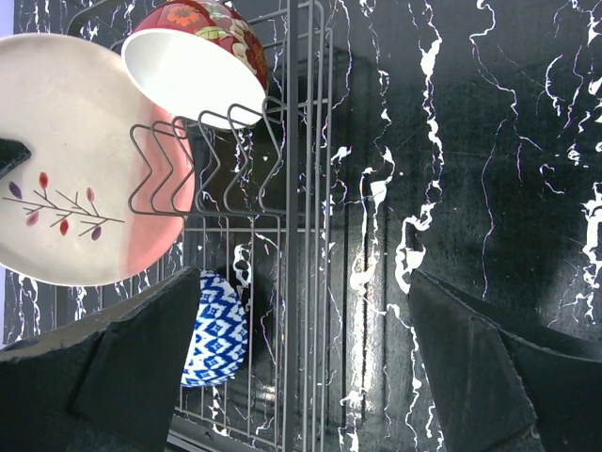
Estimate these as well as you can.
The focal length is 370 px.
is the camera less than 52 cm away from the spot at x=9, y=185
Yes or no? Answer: Yes
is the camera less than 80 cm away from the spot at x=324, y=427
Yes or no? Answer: Yes
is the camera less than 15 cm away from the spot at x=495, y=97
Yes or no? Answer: No
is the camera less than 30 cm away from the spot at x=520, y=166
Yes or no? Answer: Yes
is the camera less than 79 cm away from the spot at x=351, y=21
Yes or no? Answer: Yes
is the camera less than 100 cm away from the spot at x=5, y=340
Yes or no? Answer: Yes
